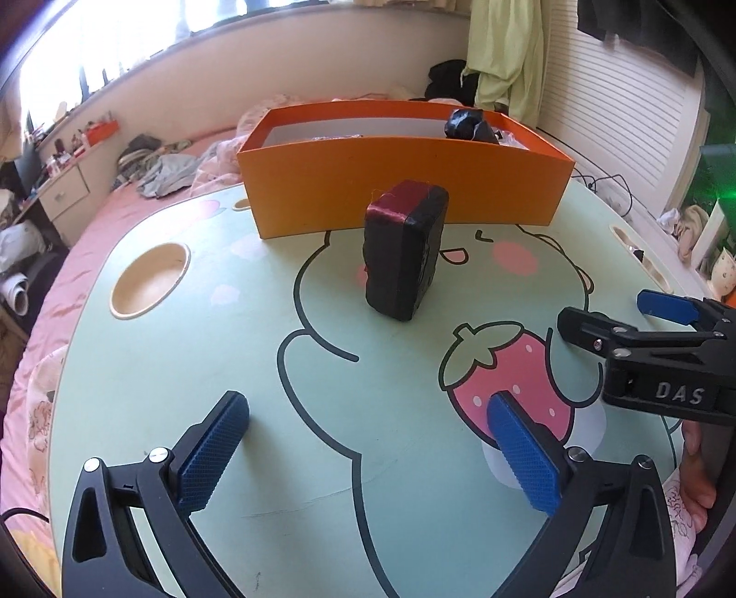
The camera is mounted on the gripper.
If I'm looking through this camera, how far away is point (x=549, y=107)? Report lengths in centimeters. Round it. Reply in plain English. The camera is separated from point (x=549, y=107) by 66 cm.
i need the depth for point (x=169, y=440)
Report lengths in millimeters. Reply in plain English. Along the camera's viewing axis, point (x=169, y=440) is 98 mm out.
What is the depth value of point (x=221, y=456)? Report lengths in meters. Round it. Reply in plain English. Along the camera's viewing axis, point (x=221, y=456) is 0.08 m out.
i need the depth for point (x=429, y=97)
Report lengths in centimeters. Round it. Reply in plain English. In this image, the depth of point (x=429, y=97) is roughly 99 cm.
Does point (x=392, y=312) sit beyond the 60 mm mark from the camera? yes
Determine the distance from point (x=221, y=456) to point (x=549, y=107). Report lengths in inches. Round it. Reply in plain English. From point (x=221, y=456) to point (x=549, y=107) it is 47 in.
